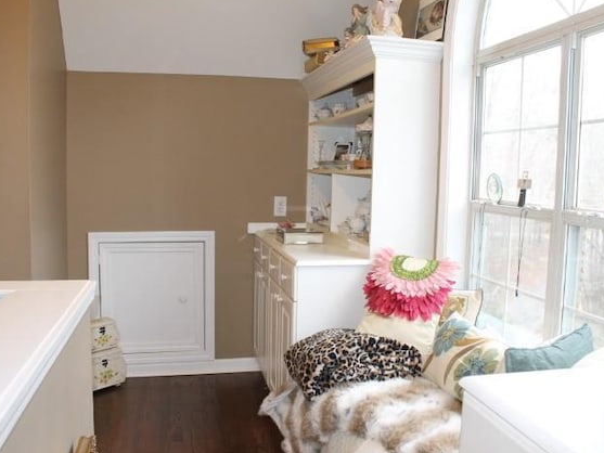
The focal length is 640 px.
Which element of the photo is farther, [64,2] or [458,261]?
[64,2]

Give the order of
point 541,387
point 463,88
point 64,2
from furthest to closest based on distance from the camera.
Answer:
point 64,2, point 463,88, point 541,387

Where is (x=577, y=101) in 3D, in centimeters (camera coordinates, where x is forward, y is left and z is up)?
(213, -92, 42)

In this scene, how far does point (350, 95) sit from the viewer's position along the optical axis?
13.2 ft

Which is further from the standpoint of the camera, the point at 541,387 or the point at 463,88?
the point at 463,88

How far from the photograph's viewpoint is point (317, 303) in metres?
2.92

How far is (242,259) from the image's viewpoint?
423 cm

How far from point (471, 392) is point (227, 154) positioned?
3.23 m

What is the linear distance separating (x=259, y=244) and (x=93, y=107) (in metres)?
1.34

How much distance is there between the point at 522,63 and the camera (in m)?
2.48

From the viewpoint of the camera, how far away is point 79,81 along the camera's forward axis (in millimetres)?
3953

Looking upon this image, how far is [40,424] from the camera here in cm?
116

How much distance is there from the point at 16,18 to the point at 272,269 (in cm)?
173

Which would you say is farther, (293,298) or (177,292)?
(177,292)

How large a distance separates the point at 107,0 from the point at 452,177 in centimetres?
219

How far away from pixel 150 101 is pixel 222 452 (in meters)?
2.20

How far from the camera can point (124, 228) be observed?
160 inches

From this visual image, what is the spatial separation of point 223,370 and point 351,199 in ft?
4.88

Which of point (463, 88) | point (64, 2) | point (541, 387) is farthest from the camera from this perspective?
point (64, 2)

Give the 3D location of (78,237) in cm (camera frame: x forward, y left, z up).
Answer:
(403, 141, -7)

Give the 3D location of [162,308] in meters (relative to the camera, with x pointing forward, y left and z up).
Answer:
(4.18, 0.92, -0.54)

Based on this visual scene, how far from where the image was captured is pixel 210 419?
3.42 meters

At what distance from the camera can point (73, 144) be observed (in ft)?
13.0
